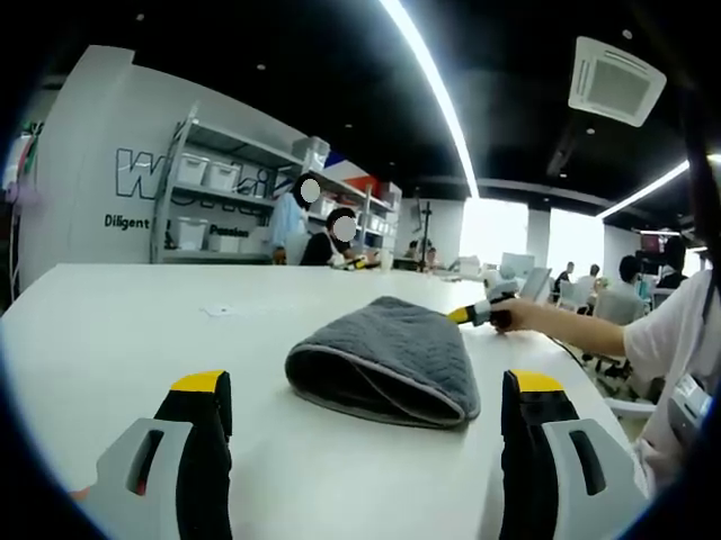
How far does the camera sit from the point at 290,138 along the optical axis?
120.13 inches

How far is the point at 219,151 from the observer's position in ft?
6.783

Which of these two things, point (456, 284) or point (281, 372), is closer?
point (281, 372)

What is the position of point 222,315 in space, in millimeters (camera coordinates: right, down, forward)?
(-239, 76, 345)

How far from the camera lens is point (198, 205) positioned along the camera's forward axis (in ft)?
6.860

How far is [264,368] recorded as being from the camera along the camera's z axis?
0.727 ft

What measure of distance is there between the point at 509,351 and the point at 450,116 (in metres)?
2.860

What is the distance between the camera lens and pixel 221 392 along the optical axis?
0.084m

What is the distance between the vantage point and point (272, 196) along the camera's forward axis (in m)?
2.957

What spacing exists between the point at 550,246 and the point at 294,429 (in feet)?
20.853

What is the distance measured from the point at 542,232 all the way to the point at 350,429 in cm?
633.5

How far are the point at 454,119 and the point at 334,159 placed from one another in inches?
94.47

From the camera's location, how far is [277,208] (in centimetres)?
206.7

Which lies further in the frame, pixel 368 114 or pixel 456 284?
pixel 368 114

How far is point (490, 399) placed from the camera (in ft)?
0.655

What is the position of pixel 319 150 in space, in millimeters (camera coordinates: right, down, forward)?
(-592, -1560, 2786)

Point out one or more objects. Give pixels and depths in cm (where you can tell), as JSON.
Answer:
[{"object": "white table", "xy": [135, 326]}, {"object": "grey towel", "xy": [385, 360], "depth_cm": 16.9}]

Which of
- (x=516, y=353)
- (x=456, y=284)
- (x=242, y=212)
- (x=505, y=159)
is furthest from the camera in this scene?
(x=505, y=159)
